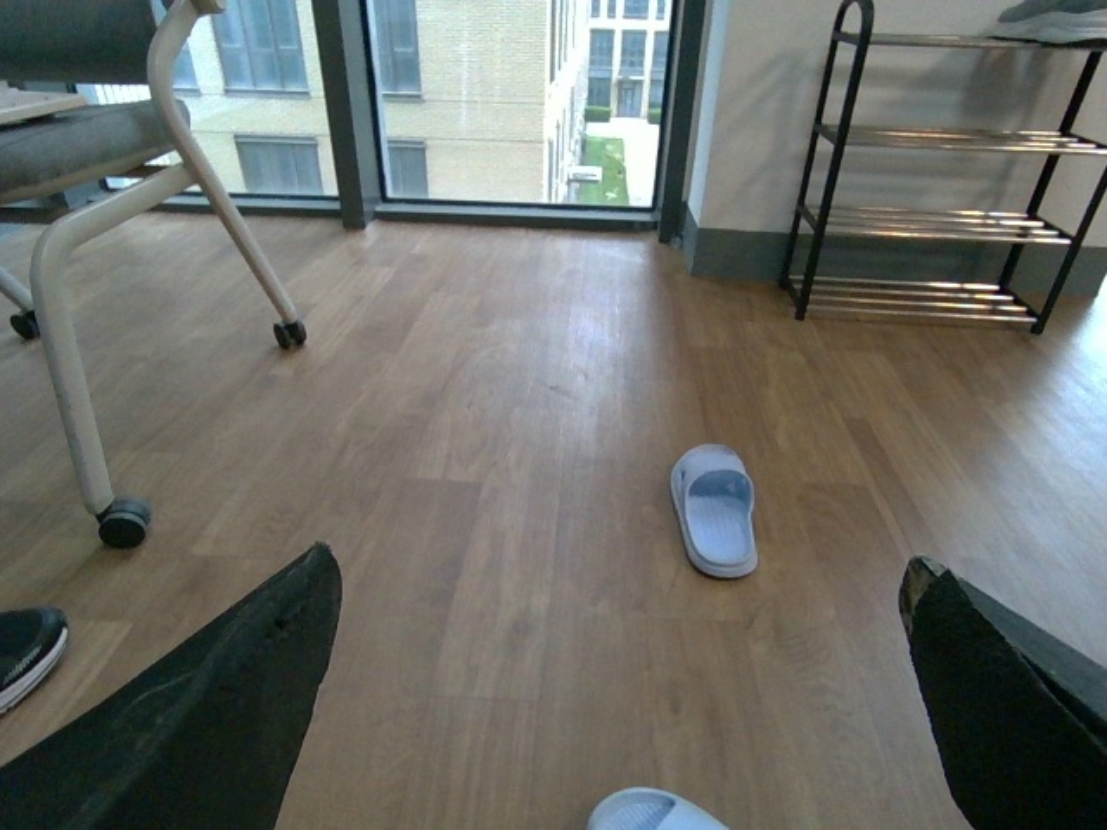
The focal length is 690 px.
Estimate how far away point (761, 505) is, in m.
0.887
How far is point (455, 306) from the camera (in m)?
1.413
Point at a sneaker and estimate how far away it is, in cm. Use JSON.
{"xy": [37, 632], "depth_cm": 66.1}
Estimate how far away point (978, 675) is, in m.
0.081
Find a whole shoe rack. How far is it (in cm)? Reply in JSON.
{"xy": [893, 298], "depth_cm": 148.6}
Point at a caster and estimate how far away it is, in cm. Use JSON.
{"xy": [125, 523], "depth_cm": 78.9}
